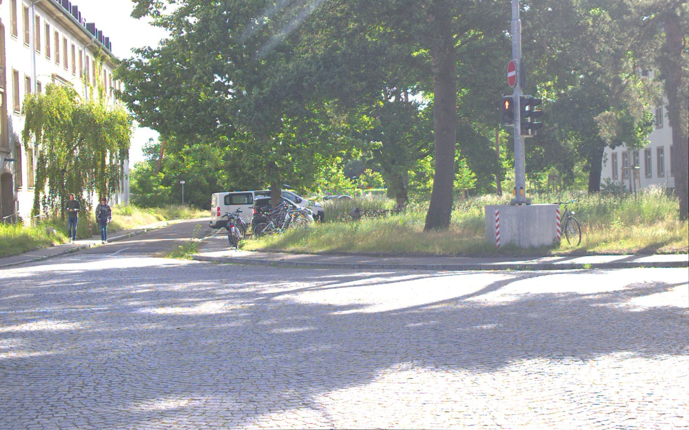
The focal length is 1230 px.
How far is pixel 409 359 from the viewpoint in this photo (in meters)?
11.2

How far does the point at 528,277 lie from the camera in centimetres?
2013

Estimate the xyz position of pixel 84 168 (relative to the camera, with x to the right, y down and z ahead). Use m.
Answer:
(-11.75, -1.90, 56.17)

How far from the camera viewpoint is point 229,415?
27.8 feet

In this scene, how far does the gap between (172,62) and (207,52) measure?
3697mm

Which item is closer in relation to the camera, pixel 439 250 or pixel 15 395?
pixel 15 395

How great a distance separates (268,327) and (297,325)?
368 millimetres

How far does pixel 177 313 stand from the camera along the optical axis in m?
15.9

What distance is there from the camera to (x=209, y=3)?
48918mm

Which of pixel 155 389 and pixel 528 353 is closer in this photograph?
pixel 155 389

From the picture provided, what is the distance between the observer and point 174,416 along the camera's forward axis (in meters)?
8.37

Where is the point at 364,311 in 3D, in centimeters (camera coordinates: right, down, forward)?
(28, 128, 1571)

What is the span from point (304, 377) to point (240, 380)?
0.53 meters

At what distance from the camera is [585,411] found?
8.43m

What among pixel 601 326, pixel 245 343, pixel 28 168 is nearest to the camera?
pixel 245 343

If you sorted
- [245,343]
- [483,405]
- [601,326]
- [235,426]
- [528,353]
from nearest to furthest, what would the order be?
[235,426], [483,405], [528,353], [245,343], [601,326]

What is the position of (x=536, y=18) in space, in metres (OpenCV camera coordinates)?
(4.62, -4.54, 29.22)

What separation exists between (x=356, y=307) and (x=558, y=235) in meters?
11.4

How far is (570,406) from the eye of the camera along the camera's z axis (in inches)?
334

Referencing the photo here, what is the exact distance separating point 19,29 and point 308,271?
35.7 metres

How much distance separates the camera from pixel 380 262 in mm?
26196

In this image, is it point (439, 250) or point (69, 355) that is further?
point (439, 250)

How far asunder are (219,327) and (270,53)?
31.3 m
